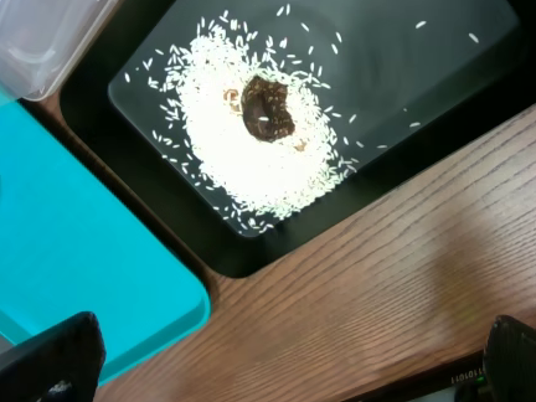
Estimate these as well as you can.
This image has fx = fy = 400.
Lining up the fingers on the black tray @ column 467, row 103 means moving them 10.6cm right and 1.6cm up.
With respect to the fingers, the teal tray @ column 56, row 256 is located on the left.
The approach depth from the fingertips to the teal tray @ column 56, row 256 is about 27.2cm.
